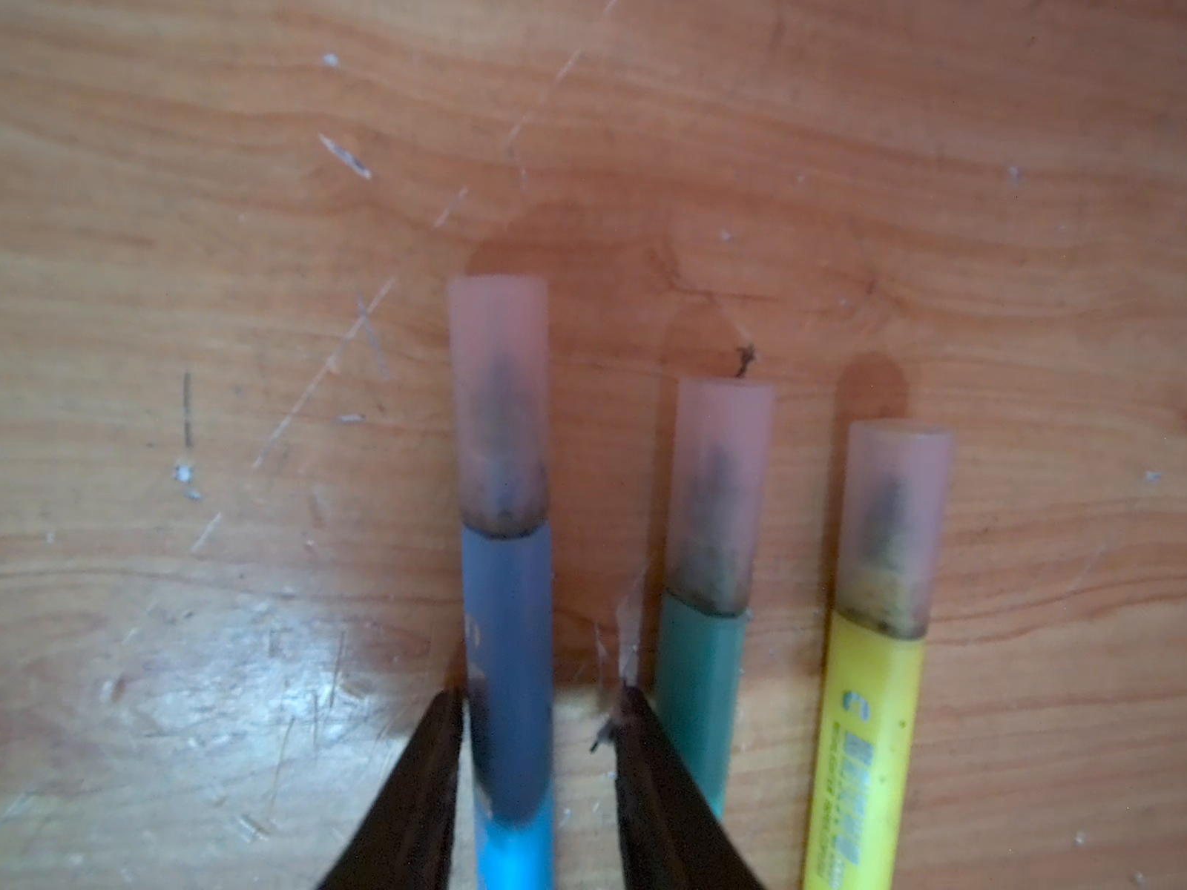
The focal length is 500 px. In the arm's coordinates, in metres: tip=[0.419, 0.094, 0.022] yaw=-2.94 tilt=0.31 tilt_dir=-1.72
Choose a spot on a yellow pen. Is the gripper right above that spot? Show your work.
Yellow pen: at (861, 732)
Going straight down, the gripper lands at: (533, 714)
Error right in the picture ≈ 0.063 m
Error up in the picture ≈ -0.005 m
Picture right, in the arm's axes = (cos(yaw), sin(yaw)) = (cos(-2.94), sin(-2.94)) = (-0.980, -0.200)
Picture up, in the arm's axes = (-sin(yaw), cos(yaw)) = (0.200, -0.980)
Move = error right · picture right + error up · picture up = 0.063 · (-0.980, -0.200) + (-0.005) · (0.200, -0.980) = (-0.063, -0.008) m
New position = tip + move = (0.419, 0.094) + (-0.063, -0.008) = (0.356, 0.086) m
Distance to move = √((-0.063)² + (-0.008)²) = 0.064 m
Lined up (within 0.02 m)? 0.064 ≥ 0.02, so no
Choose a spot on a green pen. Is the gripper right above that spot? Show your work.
Green pen: at (698, 676)
Going straight down, the gripper lands at: (533, 714)
Error right in the picture ≈ 0.029 m
Error up in the picture ≈ 0.010 m
Picture right, in the arm's axes = (cos(yaw), sin(yaw)) = (cos(-2.94), sin(-2.94)) = (-0.980, -0.200)
Picture up, in the arm's axes = (-sin(yaw), cos(yaw)) = (0.200, -0.980)
Move = error right · picture right + error up · picture up = 0.029 · (-0.980, -0.200) + 0.010 · (0.200, -0.980) = (-0.026, -0.016) m
New position = tip + move = (0.419, 0.094) + (-0.026, -0.016) = (0.393, 0.078) m
Distance to move = √((-0.026)² + (-0.016)²) = 0.031 m
Lined up (within 0.02 m)? 0.031 ≥ 0.02, so no
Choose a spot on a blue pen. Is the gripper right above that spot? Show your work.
Blue pen: at (509, 654)
Going straight down, the gripper lands at: (533, 714)
Error right in the picture ≈ -0.004 m
Error up in the picture ≈ 0.018 m
Picture right, in the arm's axes = (cos(yaw), sin(yaw)) = (cos(-2.94), sin(-2.94)) = (-0.980, -0.200)
Picture up, in the arm's axes = (-sin(yaw), cos(yaw)) = (0.200, -0.980)
Move = error right · picture right + error up · picture up = -0.004 · (-0.980, -0.200) + 0.018 · (0.200, -0.980) = (0.008, -0.017) m
New position = tip + move = (0.419, 0.094) + (0.008, -0.017) = (0.427, 0.077) m
Distance to move = √(0.008² + (-0.017)²) = 0.019 m
Lined up (within 0.02 m)? 0.019 < 0.02, so yes
